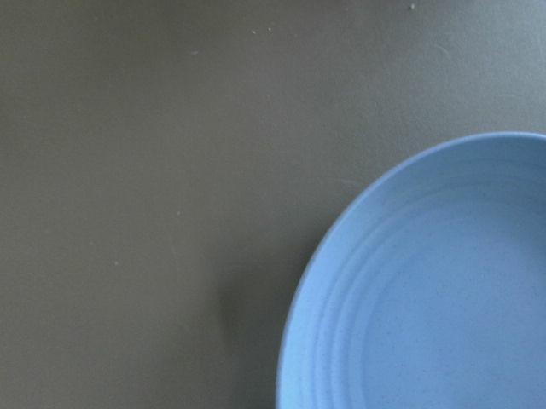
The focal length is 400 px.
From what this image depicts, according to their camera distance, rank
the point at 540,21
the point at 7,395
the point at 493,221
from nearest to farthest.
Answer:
the point at 7,395 → the point at 493,221 → the point at 540,21

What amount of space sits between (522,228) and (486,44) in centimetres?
10.4

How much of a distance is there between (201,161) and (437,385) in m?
0.159

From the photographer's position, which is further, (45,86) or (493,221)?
(493,221)

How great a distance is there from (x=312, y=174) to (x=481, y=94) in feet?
0.350

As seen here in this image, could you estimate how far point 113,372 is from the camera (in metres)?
0.177

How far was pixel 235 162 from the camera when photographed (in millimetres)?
194

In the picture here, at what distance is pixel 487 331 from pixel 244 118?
6.43 inches

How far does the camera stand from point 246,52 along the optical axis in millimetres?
200

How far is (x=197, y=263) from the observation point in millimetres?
187

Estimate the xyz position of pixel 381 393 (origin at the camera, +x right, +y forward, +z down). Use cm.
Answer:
(5.2, 19.0, 9.0)

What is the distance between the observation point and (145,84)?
0.191m

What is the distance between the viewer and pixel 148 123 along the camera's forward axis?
0.622 feet

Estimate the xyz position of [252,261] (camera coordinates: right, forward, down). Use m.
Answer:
(-0.010, 0.191, 0.027)

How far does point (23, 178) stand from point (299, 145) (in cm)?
12.9

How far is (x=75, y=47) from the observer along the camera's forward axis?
0.617 feet

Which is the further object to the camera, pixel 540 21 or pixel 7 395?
pixel 540 21

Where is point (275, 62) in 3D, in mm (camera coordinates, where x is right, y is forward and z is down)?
(1, 202, -73)

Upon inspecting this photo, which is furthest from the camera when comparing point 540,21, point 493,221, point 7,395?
point 540,21

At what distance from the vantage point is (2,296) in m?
0.173

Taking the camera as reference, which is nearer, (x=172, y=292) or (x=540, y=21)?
(x=172, y=292)

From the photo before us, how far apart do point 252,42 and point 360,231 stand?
0.359 feet

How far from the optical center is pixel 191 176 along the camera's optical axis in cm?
19.0
